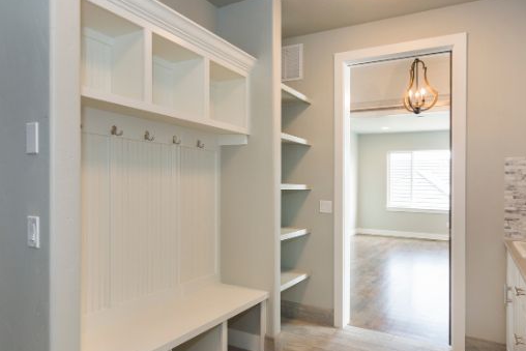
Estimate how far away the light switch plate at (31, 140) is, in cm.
144.8
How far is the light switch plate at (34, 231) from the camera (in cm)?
145.2
